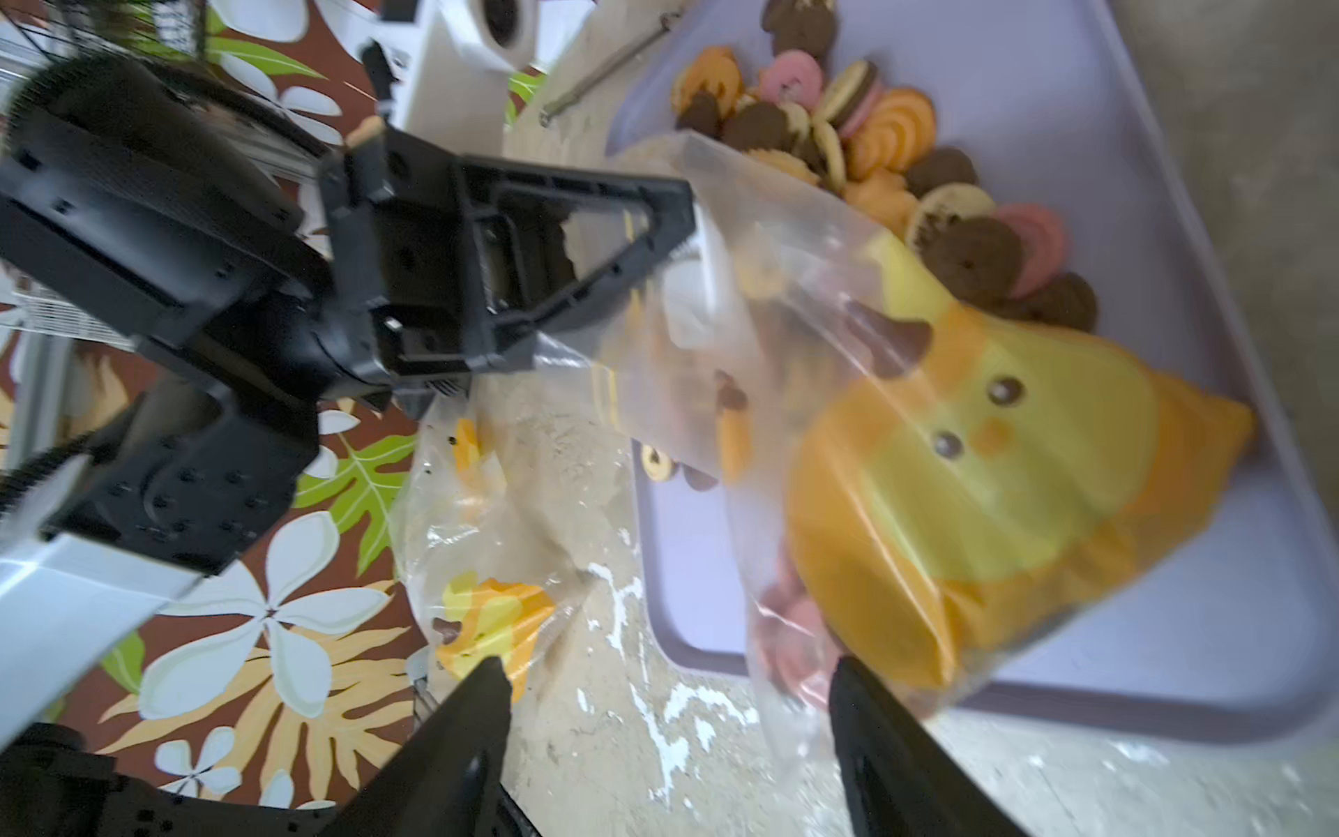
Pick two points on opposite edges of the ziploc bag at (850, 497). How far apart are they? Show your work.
Actual size: about 16.6 cm
Edge pixels: (542, 340), (1077, 612)
Size in the image = sqrt((1077 - 542)^2 + (612 - 340)^2) = 600 px
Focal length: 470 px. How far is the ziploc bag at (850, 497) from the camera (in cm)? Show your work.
Distance from the camera = focal length * actual size / size in the image = 470 * 16.6 / 600 = 13.0 cm
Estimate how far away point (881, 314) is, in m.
0.13
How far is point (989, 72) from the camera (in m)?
0.18
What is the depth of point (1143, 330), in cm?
14.3
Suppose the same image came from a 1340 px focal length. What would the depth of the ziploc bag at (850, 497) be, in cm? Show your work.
Distance from the camera = focal length * actual size / size in the image = 1340 * 16.6 / 600 = 37.1 cm
